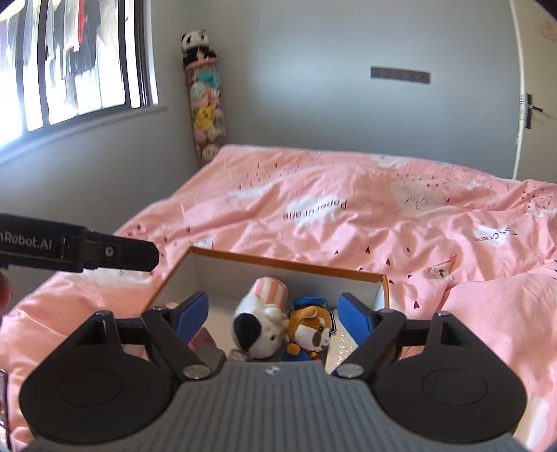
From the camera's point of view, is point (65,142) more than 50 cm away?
yes
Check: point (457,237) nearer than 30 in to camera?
yes
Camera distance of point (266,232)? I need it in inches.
Somewhere near 24.8 in.
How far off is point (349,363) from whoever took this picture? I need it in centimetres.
About 6.0 cm from the camera.
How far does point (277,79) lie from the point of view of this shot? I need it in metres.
The camera is 1.688 m from point (277,79).
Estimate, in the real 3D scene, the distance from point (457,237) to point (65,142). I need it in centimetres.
Looks like 188.6 cm.
